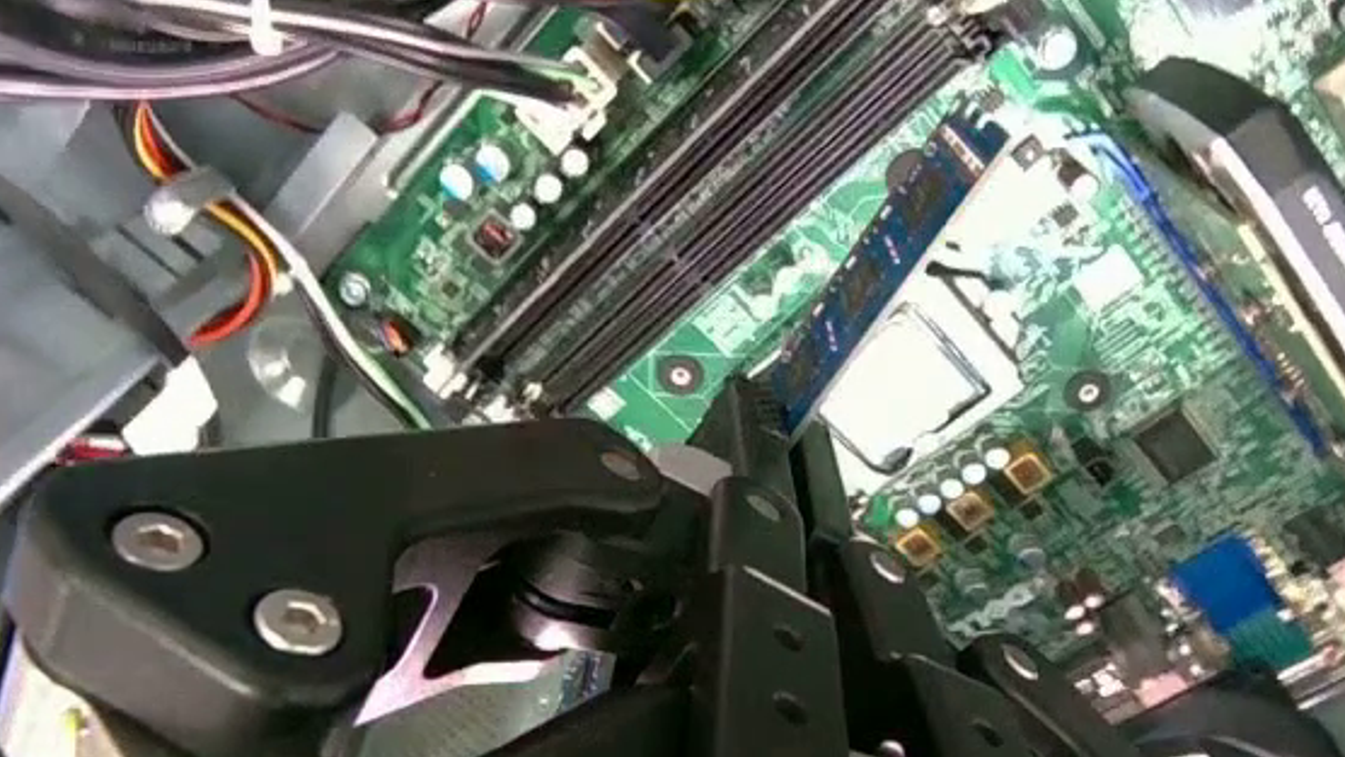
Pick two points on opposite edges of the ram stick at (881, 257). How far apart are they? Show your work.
Real span ≈ 5.4 cm
Edge pixels: (781, 399), (982, 117)
Span in the image = √((982 - 781)² + (399 - 117)²) = 346 px
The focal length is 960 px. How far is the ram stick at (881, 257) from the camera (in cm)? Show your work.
Distance = focal length · real span / span in the image = 960 · 5.4 / 346 = 15.0 cm
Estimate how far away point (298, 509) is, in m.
0.084
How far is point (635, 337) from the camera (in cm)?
24.2
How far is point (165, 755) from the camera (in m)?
0.071
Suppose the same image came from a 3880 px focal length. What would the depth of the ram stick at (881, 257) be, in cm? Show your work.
Distance = focal length · real span / span in the image = 3880 · 5.4 / 346 = 60.6 cm
